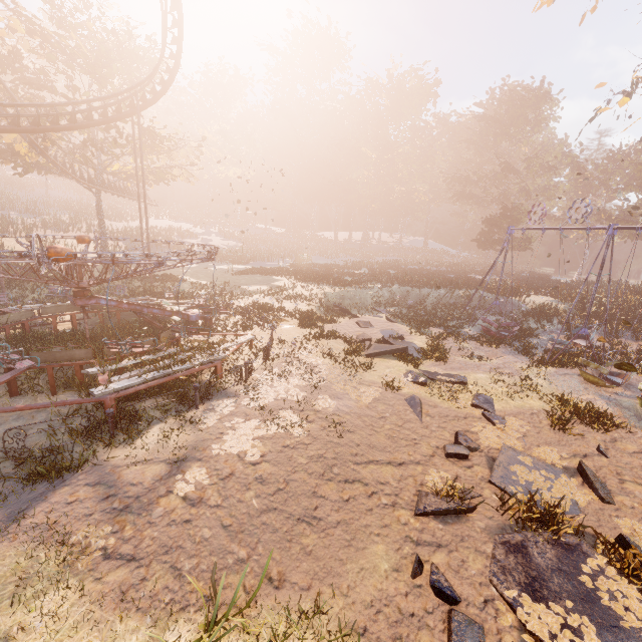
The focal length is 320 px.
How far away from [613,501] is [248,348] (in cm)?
1162

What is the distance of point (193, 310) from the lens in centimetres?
1614

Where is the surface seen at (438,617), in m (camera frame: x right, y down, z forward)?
(1.67, 4.21, 4.56)

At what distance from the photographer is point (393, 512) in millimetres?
6266

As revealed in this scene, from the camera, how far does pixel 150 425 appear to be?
795 cm

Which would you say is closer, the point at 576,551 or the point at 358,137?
the point at 576,551

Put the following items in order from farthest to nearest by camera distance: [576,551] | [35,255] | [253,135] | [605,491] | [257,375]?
[253,135] → [257,375] → [35,255] → [605,491] → [576,551]

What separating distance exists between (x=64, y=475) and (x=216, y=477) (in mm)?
2909

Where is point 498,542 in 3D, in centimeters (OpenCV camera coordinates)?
(317, 396, 575)

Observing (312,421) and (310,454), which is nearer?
(310,454)

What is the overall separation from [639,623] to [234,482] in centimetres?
645

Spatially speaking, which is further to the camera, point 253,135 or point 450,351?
point 253,135

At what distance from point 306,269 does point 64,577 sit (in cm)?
3259

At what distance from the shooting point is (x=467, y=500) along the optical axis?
6.67 meters

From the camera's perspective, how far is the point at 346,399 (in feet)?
32.8

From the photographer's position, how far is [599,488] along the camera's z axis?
7.07m

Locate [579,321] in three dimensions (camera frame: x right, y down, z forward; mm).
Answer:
(16697, 32, 20750)

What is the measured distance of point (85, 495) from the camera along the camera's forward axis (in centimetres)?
584

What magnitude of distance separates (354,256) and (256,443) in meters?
56.7

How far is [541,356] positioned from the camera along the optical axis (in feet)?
50.2

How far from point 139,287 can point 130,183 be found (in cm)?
2137

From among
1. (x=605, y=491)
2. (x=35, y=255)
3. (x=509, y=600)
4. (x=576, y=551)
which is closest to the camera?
(x=509, y=600)

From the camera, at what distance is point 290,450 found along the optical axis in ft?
24.0
